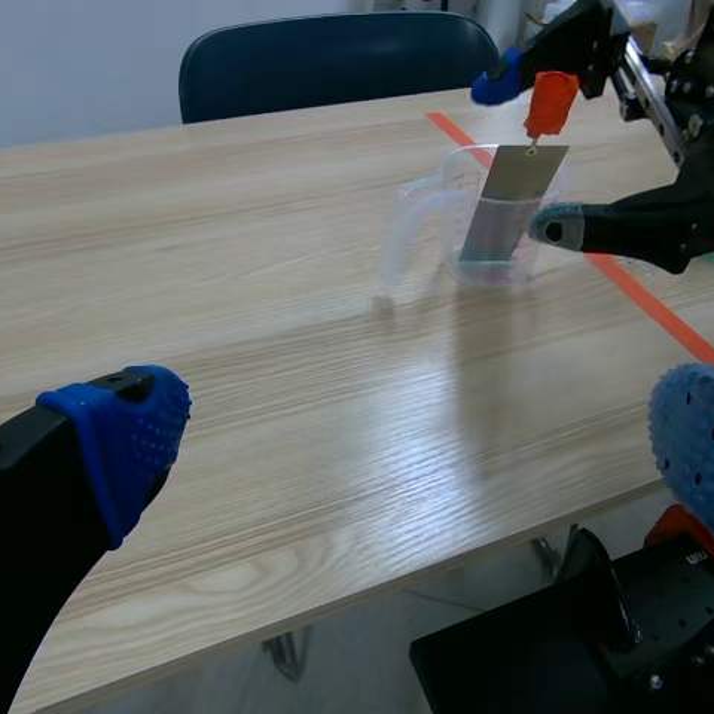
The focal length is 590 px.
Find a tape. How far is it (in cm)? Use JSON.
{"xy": [637, 298], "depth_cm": 46.3}
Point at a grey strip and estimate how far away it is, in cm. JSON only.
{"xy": [506, 201], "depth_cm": 39.6}
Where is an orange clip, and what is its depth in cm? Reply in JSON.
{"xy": [549, 101], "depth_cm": 31.2}
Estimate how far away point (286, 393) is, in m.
0.38
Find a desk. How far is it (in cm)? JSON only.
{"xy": [265, 344], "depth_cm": 41.7}
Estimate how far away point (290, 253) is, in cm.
49.7
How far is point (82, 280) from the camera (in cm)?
46.4
